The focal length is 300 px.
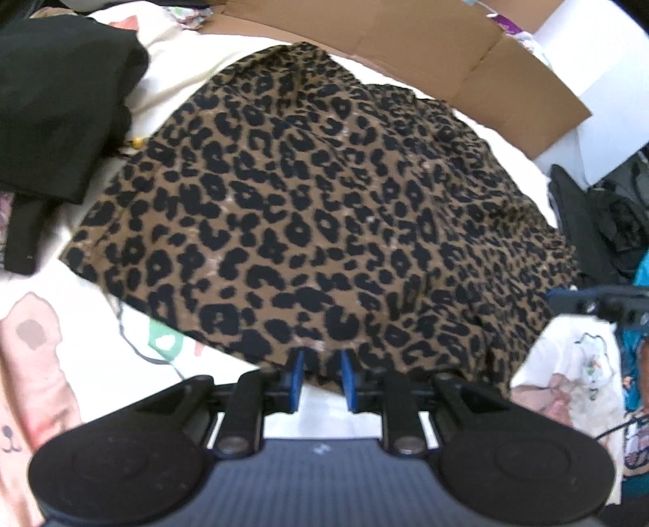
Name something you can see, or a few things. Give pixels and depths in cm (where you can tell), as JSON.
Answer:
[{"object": "folded black garment", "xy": [61, 101]}, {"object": "leopard-print garment", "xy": [325, 203]}, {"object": "white printed sheet", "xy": [134, 324], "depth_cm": 20.2}, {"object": "flattened cardboard box", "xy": [446, 53], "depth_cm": 37.9}]

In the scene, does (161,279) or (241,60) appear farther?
(241,60)

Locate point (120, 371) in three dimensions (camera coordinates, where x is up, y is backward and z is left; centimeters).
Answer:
(-6.6, -18.5, 15.3)

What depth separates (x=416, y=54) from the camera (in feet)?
1.326

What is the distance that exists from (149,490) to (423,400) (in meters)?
0.079

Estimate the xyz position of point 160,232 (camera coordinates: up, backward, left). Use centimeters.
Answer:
(4.3, -21.3, 12.8)

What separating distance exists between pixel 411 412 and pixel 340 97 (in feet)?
1.076

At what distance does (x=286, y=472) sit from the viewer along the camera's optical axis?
52mm

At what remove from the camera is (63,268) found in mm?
191

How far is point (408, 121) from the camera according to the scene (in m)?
0.339

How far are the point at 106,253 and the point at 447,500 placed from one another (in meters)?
0.249

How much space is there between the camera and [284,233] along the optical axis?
0.787ft

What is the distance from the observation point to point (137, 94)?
0.855 ft

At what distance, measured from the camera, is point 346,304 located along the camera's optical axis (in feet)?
0.753

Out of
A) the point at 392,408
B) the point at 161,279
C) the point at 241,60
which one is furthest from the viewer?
the point at 241,60

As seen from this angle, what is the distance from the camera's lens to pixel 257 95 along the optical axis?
27.2 cm

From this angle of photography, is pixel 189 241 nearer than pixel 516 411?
No

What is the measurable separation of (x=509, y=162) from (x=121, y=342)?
0.645 metres
